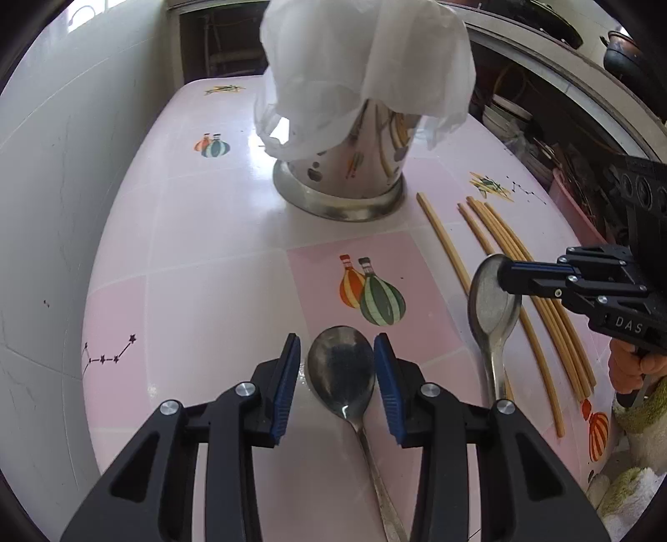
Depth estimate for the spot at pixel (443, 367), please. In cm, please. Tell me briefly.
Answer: About 14.5 centimetres.
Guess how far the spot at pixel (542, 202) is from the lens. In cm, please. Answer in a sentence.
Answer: The camera is 27.7 centimetres from the spot at pixel (542, 202).
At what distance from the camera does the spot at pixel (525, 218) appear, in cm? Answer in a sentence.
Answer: It's roughly 24.3 centimetres from the lens.
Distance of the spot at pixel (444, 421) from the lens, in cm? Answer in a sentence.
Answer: I'd say 6.2 centimetres.
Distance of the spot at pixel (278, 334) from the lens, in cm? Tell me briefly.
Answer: 14.1 centimetres, roughly.
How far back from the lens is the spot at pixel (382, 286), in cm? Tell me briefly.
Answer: Roughly 16.7 centimetres.
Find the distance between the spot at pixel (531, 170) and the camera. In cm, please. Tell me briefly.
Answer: 54.4 centimetres from the camera.
